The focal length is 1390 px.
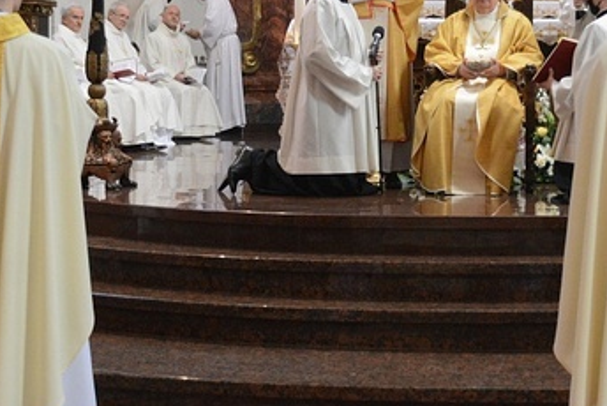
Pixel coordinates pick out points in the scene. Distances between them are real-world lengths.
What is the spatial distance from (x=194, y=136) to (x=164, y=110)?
98 cm

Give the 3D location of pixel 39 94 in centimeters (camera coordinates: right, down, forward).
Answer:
(-85, -35, 461)

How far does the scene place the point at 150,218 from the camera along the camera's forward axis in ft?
23.4

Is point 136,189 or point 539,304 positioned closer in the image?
point 539,304

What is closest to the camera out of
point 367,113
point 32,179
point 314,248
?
point 32,179

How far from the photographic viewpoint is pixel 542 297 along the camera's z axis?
6.16m

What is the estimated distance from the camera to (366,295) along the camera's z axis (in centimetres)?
629

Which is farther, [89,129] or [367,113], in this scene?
[367,113]

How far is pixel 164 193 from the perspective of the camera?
26.4ft

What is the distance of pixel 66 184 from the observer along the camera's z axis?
4.63 m

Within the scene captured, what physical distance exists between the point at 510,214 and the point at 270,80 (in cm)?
849

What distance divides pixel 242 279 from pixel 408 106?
2.43 m

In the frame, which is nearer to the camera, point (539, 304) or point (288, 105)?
point (539, 304)

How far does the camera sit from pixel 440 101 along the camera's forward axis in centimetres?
791

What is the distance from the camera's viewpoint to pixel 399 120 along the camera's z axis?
8516mm

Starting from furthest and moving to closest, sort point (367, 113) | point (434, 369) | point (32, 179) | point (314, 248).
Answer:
point (367, 113), point (314, 248), point (434, 369), point (32, 179)

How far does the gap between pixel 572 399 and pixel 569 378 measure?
1252 mm

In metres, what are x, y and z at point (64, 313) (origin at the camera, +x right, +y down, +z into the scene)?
(-0.76, 0.35, 4.60)

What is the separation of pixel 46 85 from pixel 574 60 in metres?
3.43

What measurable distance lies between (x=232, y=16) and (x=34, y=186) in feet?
31.9

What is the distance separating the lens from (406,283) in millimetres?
6226

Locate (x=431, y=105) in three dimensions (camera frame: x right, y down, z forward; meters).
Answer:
(0.73, -0.56, 7.95)

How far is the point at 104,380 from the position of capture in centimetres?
568
